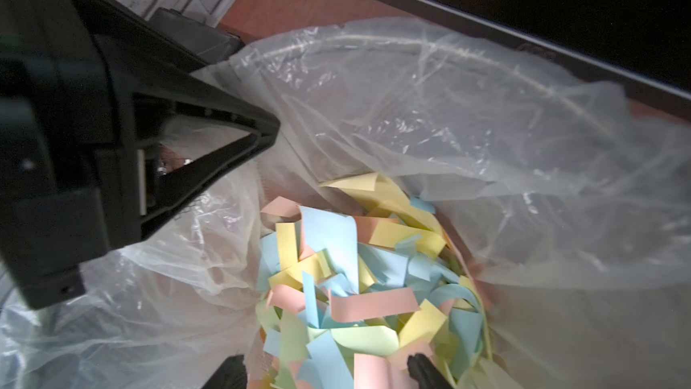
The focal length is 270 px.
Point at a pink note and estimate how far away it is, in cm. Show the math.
Position in the image: (373, 305)
Edge pixels: (330, 309), (416, 301)
Size in the image = √((416 - 330)² + (309 - 301)²) = 86 px
Actual size ≈ 6.2 cm
Depth = focal length · actual size / size in the image = 270 · 6.2 / 86 = 19.5 cm
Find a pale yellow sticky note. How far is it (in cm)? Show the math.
Position in the image: (424, 325)
Edge pixels: (408, 344), (437, 308)
Size in the image = √((437 - 408)² + (344 - 308)²) = 46 px
Actual size ≈ 3.1 cm
Depth = focal length · actual size / size in the image = 270 · 3.1 / 46 = 18.2 cm
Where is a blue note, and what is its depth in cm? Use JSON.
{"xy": [328, 367], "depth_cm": 17.6}
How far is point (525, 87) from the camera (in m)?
0.08
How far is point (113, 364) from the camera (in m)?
0.13
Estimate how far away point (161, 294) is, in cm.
15.2
